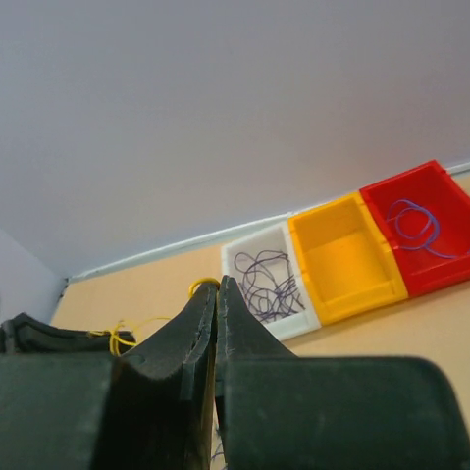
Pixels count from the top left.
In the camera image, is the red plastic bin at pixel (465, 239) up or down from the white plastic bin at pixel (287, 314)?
Up.
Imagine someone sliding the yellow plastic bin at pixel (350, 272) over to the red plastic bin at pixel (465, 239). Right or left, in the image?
Right.
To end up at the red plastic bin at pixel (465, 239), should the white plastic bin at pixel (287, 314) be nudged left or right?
Right.
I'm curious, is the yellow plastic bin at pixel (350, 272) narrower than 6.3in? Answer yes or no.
Yes.
